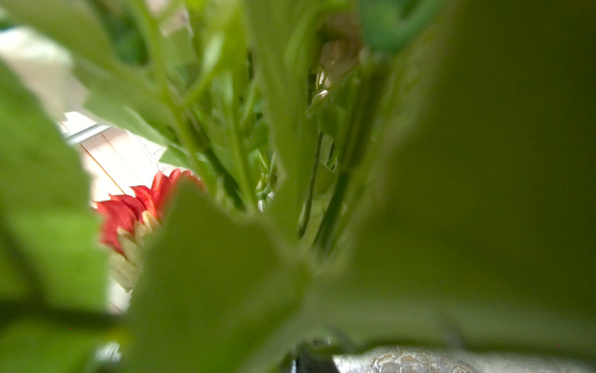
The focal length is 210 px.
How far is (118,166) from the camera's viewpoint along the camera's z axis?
60.0 cm

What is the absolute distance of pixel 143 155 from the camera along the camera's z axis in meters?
0.637
